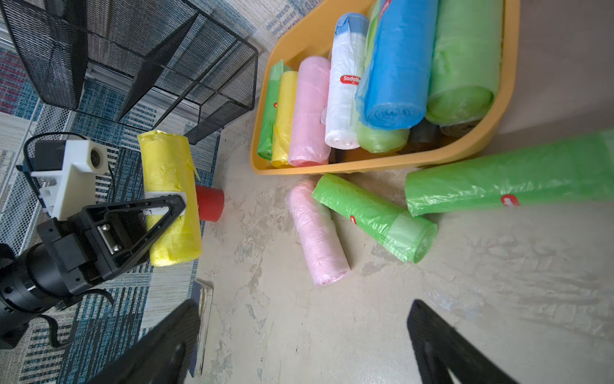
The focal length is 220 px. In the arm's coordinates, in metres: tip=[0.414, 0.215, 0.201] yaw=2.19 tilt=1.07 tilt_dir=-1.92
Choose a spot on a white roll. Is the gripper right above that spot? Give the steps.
White roll: pixel (352, 24)
Where the gripper would land: (436, 292)
Gap right in the image ~ -0.011 m
Gap up in the image ~ 0.272 m
Image right, in the arm's axes = (cos(yaw), sin(yaw)) = (cos(2.19), sin(2.19)) = (-0.580, 0.814)
Image up, in the arm's axes = (-sin(yaw), cos(yaw)) = (-0.814, -0.580)
Move = gap right * image right + gap up * image up = -0.011 * (-0.580, 0.814) + 0.272 * (-0.814, -0.580) = (-0.215, -0.167) m
Target = tip + move = (0.414, 0.215) + (-0.215, -0.167) = (0.199, 0.048) m
Distance to move = sqrt((-0.215)**2 + (-0.167)**2) = 0.272 m
Lined up (within 0.02 m)? 0.272 >= 0.02, so no
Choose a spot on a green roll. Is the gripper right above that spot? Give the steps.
Green roll: pixel (406, 234)
Where the gripper would land: (436, 292)
Gap right in the image ~ -0.006 m
Gap up in the image ~ 0.051 m
Image right, in the arm's axes = (cos(yaw), sin(yaw)) = (cos(2.19), sin(2.19)) = (-0.580, 0.814)
Image up, in the arm's axes = (-sin(yaw), cos(yaw)) = (-0.814, -0.580)
Move = gap right * image right + gap up * image up = -0.006 * (-0.580, 0.814) + 0.051 * (-0.814, -0.580) = (-0.038, -0.034) m
Target = tip + move = (0.414, 0.215) + (-0.038, -0.034) = (0.376, 0.181) m
Distance to move = sqrt((-0.038)**2 + (-0.034)**2) = 0.051 m
Lined up (within 0.02 m)? 0.051 >= 0.02, so no
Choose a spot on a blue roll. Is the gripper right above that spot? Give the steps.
Blue roll: pixel (399, 69)
Where the gripper would land: (436, 292)
Gap right in the image ~ 0.038 m, after correcting for the viewing angle (in raw pixels, the point is left of the landing spot)
Gap up in the image ~ 0.147 m
Image right, in the arm's axes = (cos(yaw), sin(yaw)) = (cos(2.19), sin(2.19)) = (-0.580, 0.814)
Image up, in the arm's axes = (-sin(yaw), cos(yaw)) = (-0.814, -0.580)
Move = gap right * image right + gap up * image up = 0.038 * (-0.580, 0.814) + 0.147 * (-0.814, -0.580) = (-0.142, -0.054) m
Target = tip + move = (0.414, 0.215) + (-0.142, -0.054) = (0.272, 0.161) m
Distance to move = sqrt((-0.142)**2 + (-0.054)**2) = 0.152 m
Lined up (within 0.02 m)? 0.152 >= 0.02, so no
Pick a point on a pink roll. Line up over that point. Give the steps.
Pink roll: pixel (325, 256)
Where the gripper would land: (436, 292)
Gap right in the image ~ -0.109 m
Gap up in the image ~ 0.035 m
Image right, in the arm's axes = (cos(yaw), sin(yaw)) = (cos(2.19), sin(2.19)) = (-0.580, 0.814)
Image up, in the arm's axes = (-sin(yaw), cos(yaw)) = (-0.814, -0.580)
Move = gap right * image right + gap up * image up = -0.109 * (-0.580, 0.814) + 0.035 * (-0.814, -0.580) = (0.035, -0.109) m
Target = tip + move = (0.414, 0.215) + (0.035, -0.109) = (0.449, 0.106) m
Distance to move = sqrt(0.035**2 + (-0.109)**2) = 0.114 m
Lined up before the move (within 0.02 m)? 0.114 >= 0.02, so no
